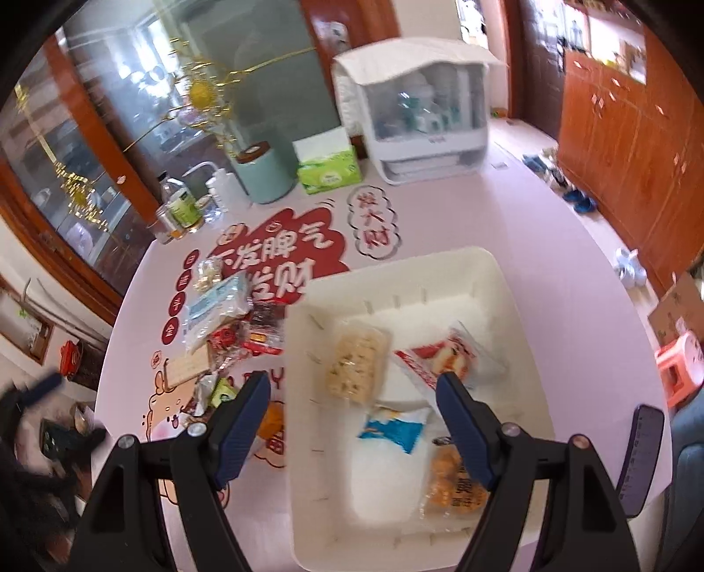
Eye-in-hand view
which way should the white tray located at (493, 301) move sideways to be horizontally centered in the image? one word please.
left
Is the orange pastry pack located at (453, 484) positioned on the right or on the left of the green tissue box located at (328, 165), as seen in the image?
right
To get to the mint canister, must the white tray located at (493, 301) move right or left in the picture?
left
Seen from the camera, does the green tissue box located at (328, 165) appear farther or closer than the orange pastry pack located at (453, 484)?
farther
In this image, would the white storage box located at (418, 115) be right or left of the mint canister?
right
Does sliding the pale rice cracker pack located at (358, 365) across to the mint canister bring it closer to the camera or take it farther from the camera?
farther
